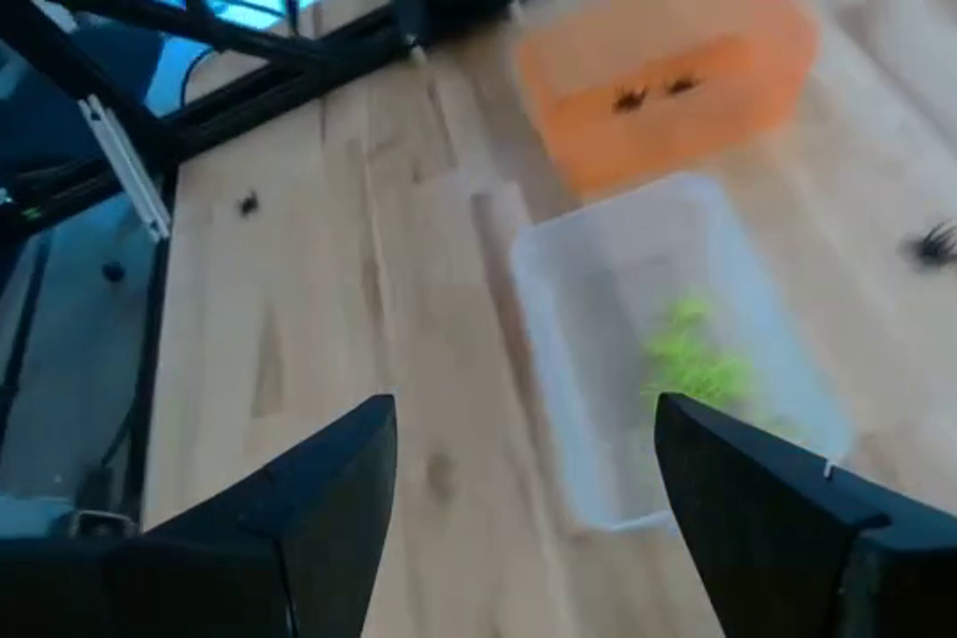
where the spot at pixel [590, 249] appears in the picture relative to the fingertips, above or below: above
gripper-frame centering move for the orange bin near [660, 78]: right 13.5 cm; up 7.5 cm
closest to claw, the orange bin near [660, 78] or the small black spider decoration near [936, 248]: the small black spider decoration
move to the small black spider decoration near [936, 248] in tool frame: right 25.8 cm; down 2.4 cm; forward 23.6 cm
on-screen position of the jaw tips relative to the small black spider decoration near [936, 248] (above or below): below
